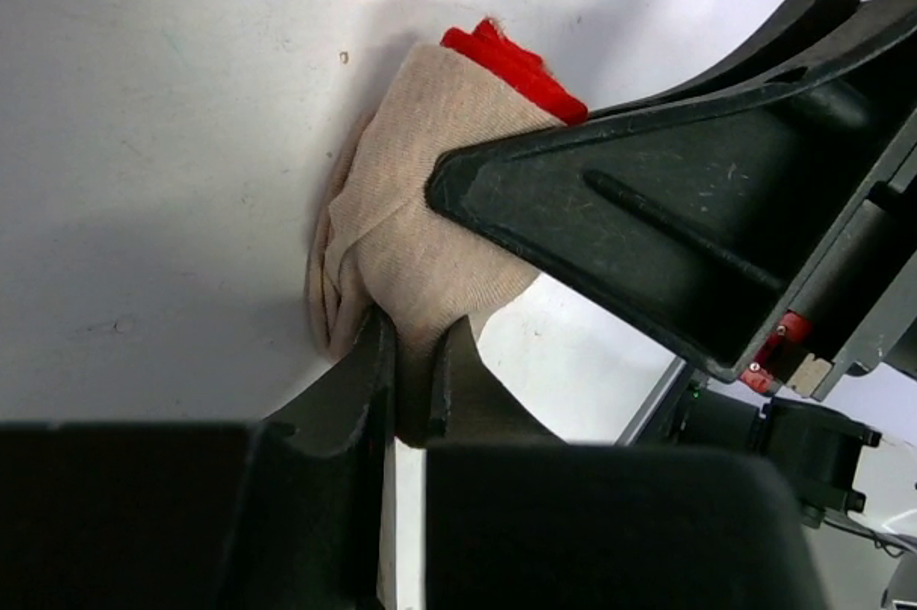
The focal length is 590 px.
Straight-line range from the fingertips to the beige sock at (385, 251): 0.026m.
